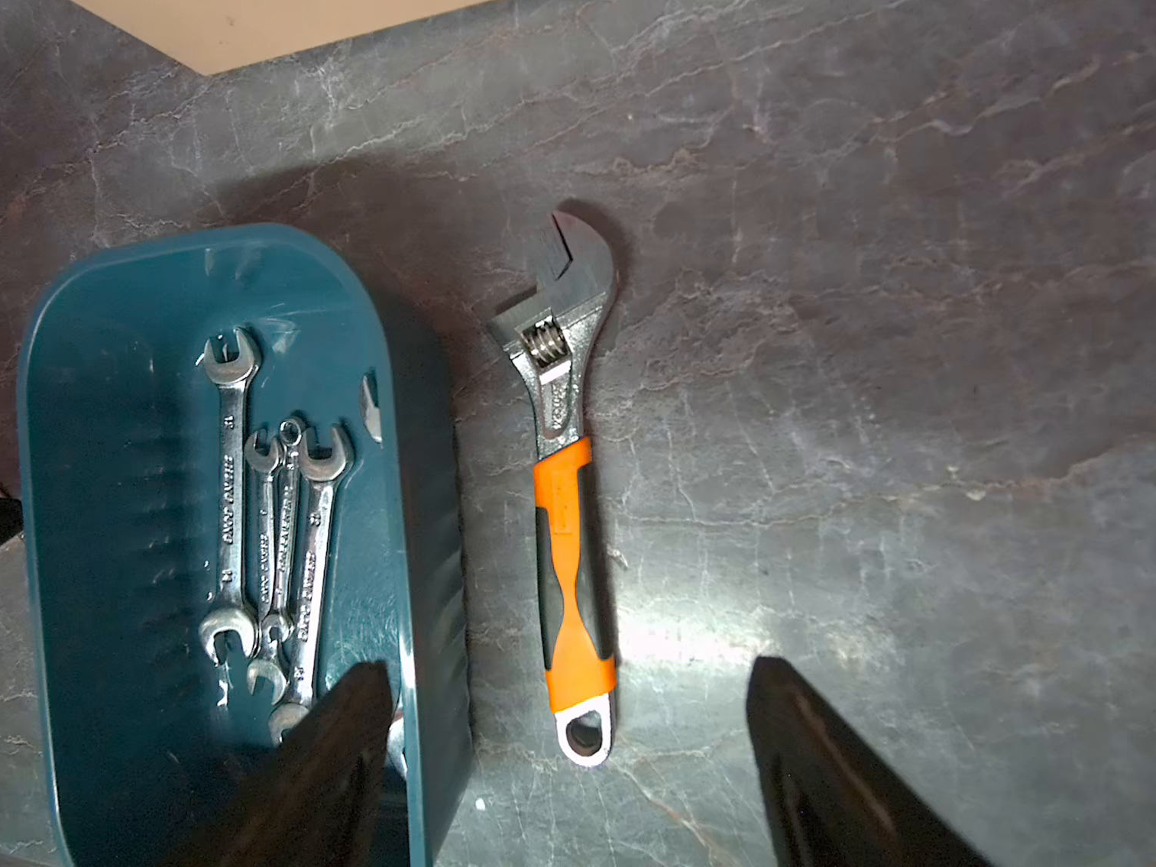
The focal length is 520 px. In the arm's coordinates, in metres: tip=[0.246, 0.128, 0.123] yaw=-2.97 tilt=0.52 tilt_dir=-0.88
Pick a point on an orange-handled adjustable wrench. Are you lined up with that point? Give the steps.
Orange-handled adjustable wrench: at (548, 330)
Spot straight below the gripper: (644, 533)
Offset right in the image ≈ -0.036 m
Offset up in the image ≈ 0.075 m
Image right, in the arm's axes = (cos(yaw), sin(yaw)) = (cos(-2.97), sin(-2.97)) = (-0.985, -0.171)
Image up, in the arm's axes = (-sin(yaw), cos(yaw)) = (0.171, -0.985)
Move = offset right × image right + offset up × image up = -0.036 × (-0.985, -0.171) + 0.075 × (0.171, -0.985) = (0.048, -0.068) m
Target = tip + move = (0.246, 0.128) + (0.048, -0.068) = (0.294, 0.060) m
Length of the move = √(0.048² + (-0.068)²) = 0.083 m
Lined up (within 0.02 m)? 0.083 ≥ 0.02, so no
